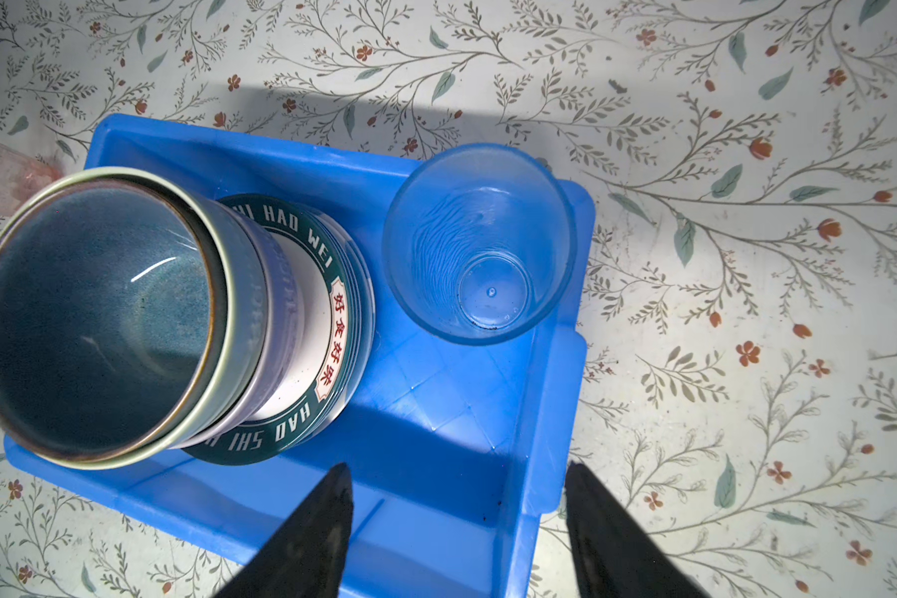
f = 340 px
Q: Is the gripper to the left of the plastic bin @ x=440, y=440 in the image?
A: No
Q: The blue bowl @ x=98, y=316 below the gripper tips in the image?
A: No.
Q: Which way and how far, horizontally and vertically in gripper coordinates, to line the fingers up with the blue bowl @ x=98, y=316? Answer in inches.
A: Go 9.5in left and 1.1in down.
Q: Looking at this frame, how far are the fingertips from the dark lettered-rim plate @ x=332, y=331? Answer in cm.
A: Around 19.7cm to the dark lettered-rim plate @ x=332, y=331.
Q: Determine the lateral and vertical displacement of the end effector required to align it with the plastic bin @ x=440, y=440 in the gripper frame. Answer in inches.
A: The gripper should go 0.6in left and 5.4in down.
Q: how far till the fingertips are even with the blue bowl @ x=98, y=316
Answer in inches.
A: 5.3in in the pointing direction.
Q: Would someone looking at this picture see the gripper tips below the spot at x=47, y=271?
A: Yes.
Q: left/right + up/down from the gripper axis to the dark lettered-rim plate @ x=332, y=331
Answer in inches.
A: Move 3.9in left and 2.2in down.
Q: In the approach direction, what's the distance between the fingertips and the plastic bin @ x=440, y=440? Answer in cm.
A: I'd say 13.2cm.
